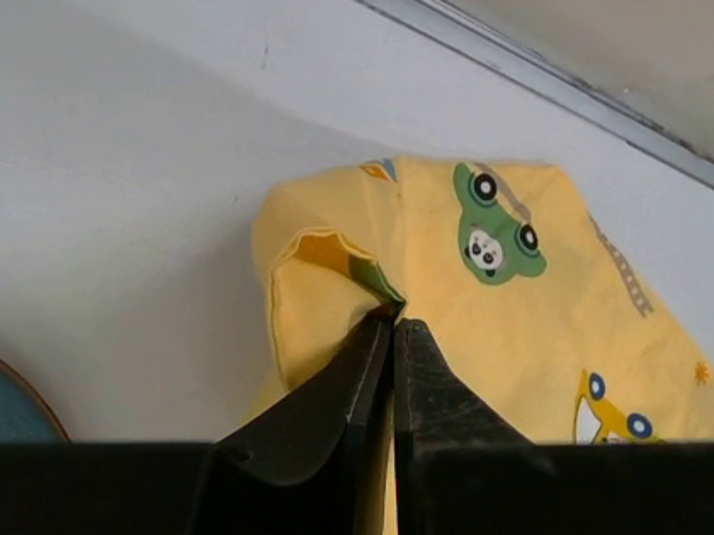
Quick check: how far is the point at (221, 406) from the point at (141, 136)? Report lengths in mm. 152 mm.
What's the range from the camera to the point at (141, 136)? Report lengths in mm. 370 mm.
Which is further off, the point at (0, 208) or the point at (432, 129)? The point at (432, 129).
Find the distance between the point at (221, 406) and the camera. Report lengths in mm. 360 mm.
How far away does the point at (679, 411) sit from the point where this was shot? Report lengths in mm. 467 mm.
